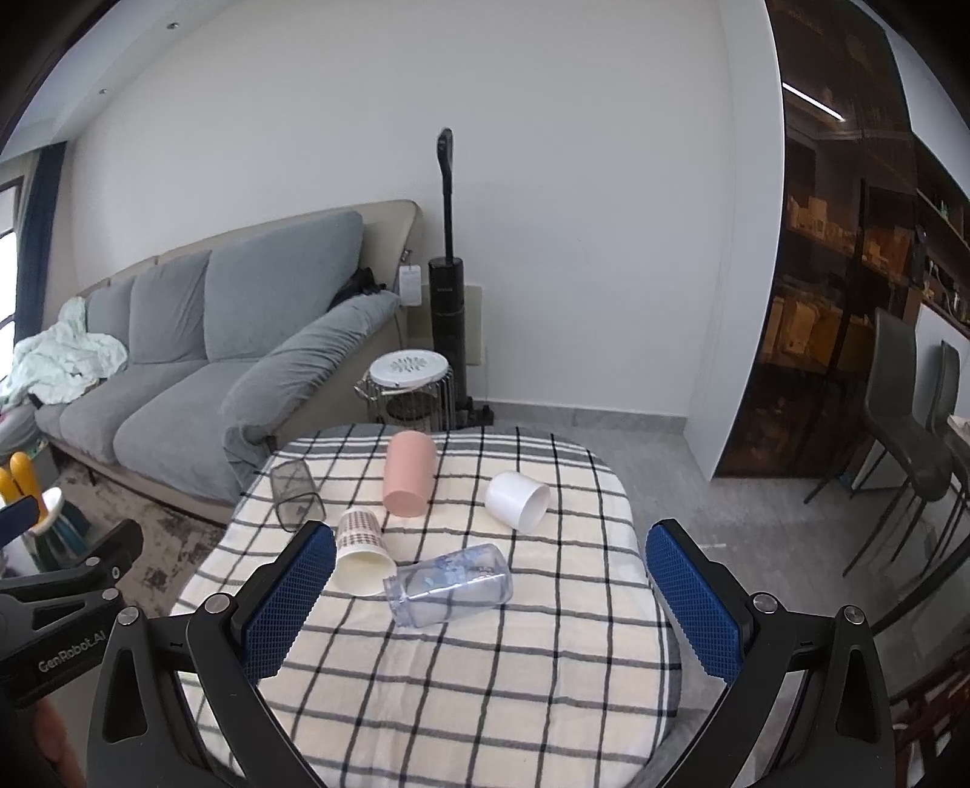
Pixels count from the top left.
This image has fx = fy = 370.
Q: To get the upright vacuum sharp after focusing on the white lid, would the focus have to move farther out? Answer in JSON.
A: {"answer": "yes"}
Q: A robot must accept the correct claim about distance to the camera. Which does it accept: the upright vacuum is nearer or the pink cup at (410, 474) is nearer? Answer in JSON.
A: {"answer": "the pink cup is nearer"}
